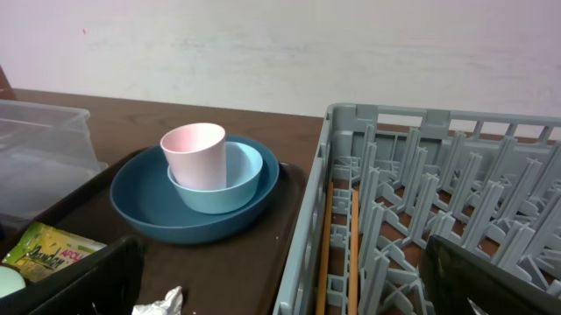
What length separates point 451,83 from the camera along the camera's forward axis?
522 mm

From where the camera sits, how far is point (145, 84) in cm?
71.1

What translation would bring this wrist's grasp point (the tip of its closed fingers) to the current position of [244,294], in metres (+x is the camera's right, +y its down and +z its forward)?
(-0.030, 0.093, 0.167)

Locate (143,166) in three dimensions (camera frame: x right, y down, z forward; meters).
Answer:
(-0.181, 0.014, 0.381)

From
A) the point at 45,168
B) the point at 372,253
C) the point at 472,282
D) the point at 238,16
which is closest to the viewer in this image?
the point at 472,282

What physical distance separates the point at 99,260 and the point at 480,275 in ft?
0.318

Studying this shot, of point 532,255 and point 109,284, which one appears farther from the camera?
point 532,255

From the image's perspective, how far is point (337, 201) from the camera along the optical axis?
0.351 metres

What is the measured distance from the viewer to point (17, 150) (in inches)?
12.45

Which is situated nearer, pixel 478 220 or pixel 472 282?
pixel 472 282

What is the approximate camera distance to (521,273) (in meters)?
0.251

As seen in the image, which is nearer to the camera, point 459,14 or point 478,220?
point 478,220

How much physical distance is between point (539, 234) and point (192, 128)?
386 millimetres

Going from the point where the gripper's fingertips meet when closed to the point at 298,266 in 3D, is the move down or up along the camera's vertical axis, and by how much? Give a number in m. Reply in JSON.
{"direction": "down", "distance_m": 0.030}

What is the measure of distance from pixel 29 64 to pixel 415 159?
1006mm

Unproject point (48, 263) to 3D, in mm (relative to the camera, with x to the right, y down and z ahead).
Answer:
(-229, 108, 281)

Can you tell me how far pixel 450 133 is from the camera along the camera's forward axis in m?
0.398

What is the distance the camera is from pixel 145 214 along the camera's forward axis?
343 mm

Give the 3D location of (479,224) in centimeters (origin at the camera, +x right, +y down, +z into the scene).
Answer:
(19.4, 6.6, 27.2)

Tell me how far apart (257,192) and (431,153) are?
0.252m

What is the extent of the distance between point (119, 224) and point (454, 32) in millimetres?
595

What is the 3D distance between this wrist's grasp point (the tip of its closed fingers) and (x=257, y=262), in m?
0.212

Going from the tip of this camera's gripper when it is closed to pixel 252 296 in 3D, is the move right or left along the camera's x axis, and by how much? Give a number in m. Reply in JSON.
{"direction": "left", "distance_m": 0.023}

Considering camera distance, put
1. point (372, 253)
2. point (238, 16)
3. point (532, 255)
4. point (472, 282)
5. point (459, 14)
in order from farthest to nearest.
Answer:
point (238, 16) → point (459, 14) → point (532, 255) → point (372, 253) → point (472, 282)

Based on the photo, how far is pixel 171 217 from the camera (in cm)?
34.7

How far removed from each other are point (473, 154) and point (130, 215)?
376 mm

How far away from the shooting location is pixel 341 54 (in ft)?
1.806
